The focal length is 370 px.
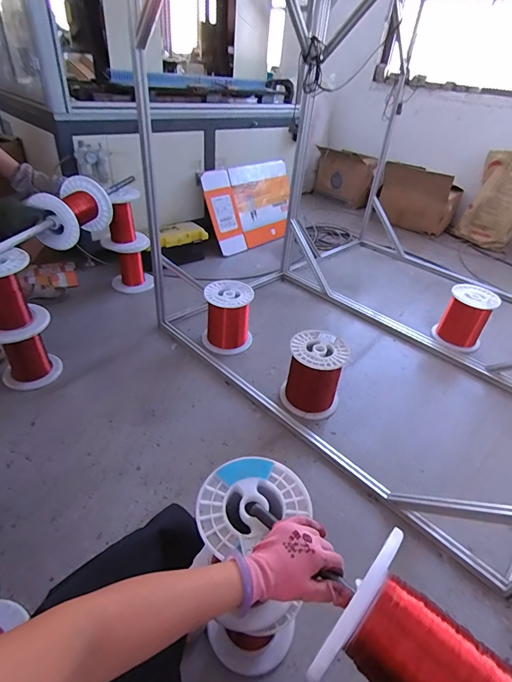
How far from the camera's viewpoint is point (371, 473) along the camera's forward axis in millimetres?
1144

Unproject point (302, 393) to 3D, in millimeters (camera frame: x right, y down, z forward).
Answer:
(159, 181, 1261)

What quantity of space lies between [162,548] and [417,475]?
895mm

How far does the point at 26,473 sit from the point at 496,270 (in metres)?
2.647

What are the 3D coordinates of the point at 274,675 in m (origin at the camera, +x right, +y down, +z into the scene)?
(0.037, 0.662, 0.729)

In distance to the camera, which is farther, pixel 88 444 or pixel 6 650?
pixel 88 444

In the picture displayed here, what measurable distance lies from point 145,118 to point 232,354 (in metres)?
0.867

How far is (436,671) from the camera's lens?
371 millimetres

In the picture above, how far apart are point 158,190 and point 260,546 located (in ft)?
6.095

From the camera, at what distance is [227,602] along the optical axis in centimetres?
40.3

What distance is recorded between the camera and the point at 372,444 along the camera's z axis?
1.237 metres

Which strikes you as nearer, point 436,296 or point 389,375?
point 389,375

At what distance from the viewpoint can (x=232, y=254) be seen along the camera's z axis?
2217 millimetres

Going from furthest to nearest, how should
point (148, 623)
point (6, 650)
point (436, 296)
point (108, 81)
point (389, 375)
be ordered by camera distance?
point (436, 296) > point (108, 81) > point (389, 375) > point (148, 623) > point (6, 650)

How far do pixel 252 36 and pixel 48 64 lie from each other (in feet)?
4.031

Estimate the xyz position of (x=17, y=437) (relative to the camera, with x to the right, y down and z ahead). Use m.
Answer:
(-0.722, 0.291, 1.116)

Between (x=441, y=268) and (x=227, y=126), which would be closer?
(x=227, y=126)

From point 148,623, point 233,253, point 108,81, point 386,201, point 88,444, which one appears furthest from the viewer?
point 386,201

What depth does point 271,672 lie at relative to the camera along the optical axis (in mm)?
732

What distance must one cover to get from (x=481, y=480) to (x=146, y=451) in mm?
1020

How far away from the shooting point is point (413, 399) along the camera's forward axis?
141.6cm

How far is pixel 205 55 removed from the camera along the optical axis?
6.727ft

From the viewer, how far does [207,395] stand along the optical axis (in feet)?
4.266
